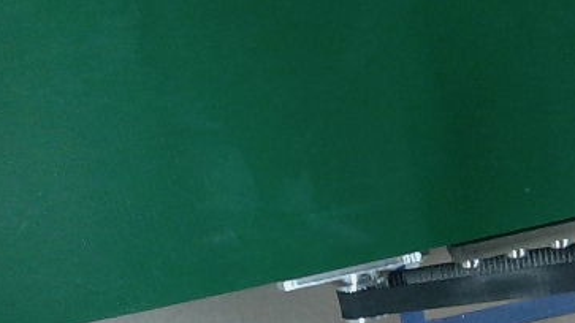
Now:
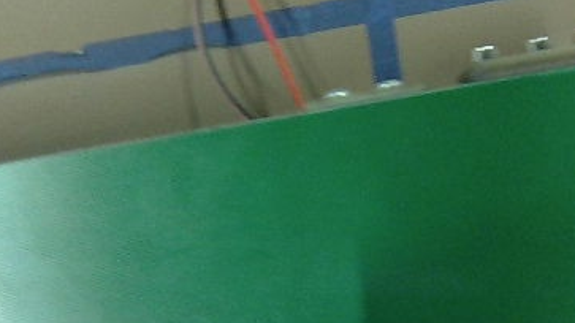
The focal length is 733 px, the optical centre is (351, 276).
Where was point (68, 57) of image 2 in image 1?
out of view
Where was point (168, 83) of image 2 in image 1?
out of view
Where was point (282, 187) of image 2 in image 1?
out of view
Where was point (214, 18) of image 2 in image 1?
out of view
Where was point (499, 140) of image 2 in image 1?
out of view
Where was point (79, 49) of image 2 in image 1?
out of view
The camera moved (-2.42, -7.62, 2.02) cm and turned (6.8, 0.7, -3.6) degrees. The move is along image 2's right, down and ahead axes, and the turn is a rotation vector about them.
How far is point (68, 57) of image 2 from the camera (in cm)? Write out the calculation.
In image 1: out of view, so can't triangulate
Estimated depth ≈ 26.1 cm
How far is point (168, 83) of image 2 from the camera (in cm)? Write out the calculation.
In image 1: out of view, so can't triangulate
Estimated depth ≈ 26.1 cm
